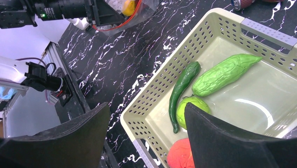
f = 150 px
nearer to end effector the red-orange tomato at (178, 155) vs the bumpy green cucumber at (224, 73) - the red-orange tomato
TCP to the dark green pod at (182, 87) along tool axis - 12.7 cm
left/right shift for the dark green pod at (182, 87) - right: 7.7 cm
